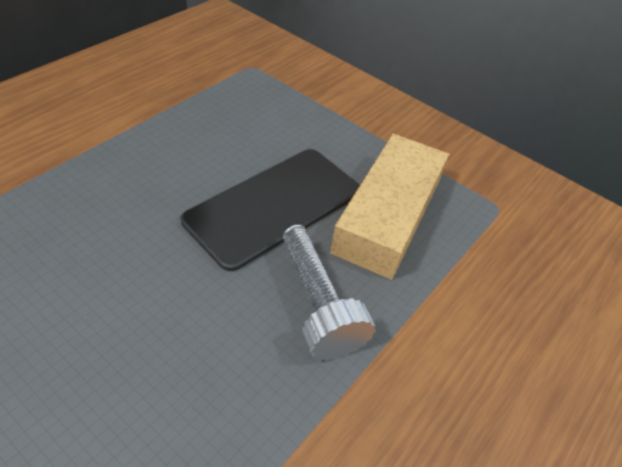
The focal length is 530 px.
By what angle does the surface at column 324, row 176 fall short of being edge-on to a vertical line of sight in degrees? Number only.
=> 90
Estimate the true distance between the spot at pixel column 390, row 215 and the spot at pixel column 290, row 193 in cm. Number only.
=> 9.8
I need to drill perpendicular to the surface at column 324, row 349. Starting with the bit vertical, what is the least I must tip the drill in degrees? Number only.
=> 90
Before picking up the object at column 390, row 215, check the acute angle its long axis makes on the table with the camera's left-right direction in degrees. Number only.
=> 64
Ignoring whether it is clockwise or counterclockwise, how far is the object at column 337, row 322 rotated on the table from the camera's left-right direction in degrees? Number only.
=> 69
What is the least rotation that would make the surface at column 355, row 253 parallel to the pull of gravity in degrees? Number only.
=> 0
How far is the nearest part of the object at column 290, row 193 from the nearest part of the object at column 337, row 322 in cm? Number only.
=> 1.4
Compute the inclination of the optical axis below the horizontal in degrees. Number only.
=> 48
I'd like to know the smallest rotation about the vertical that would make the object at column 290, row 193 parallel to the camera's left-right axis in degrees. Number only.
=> 42
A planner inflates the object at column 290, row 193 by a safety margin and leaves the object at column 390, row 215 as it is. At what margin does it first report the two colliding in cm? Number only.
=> 0.5
